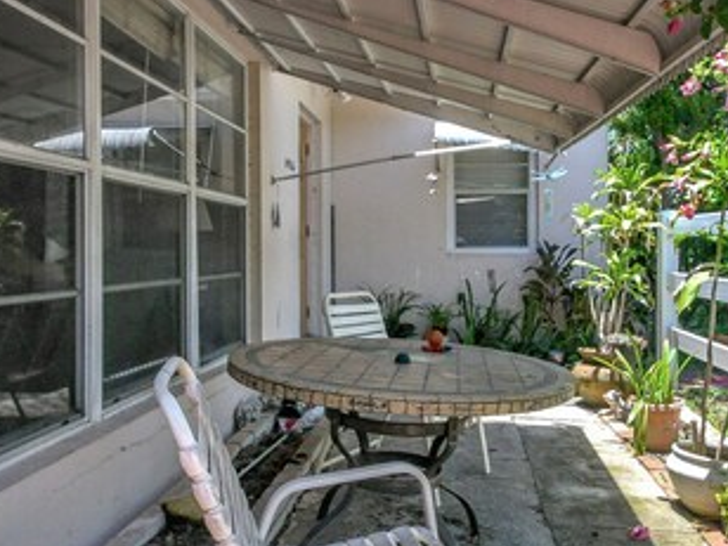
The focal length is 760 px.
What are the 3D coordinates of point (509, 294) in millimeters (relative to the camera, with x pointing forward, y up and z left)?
(8428, -226, -1636)

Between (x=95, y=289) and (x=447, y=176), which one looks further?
(x=447, y=176)

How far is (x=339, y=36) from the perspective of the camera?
14.2 feet

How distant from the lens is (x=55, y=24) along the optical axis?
290 centimetres

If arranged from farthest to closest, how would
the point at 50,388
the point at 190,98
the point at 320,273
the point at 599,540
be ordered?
the point at 320,273 → the point at 190,98 → the point at 599,540 → the point at 50,388

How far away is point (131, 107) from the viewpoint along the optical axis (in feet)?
11.8

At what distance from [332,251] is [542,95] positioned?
5038 millimetres

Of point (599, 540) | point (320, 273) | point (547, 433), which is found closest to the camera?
point (599, 540)

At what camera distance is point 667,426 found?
189 inches

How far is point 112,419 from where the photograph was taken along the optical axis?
3.35 m

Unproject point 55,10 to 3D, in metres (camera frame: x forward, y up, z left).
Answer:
(2.91, 1.00, 1.15)

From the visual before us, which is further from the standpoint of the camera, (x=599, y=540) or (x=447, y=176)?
(x=447, y=176)

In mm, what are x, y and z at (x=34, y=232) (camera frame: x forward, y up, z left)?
(2788, 151, 1141)

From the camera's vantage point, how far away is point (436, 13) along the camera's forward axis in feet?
10.8

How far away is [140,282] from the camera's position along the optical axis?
12.3 ft

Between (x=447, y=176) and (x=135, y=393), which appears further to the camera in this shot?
(x=447, y=176)

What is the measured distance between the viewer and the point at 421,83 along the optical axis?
4872 millimetres

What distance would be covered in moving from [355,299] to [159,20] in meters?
2.30

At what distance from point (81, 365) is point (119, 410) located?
0.38 m

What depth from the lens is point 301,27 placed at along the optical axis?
13.9ft

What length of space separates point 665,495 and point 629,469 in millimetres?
464

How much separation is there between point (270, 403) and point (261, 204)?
144 centimetres

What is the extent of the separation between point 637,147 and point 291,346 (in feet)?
17.2
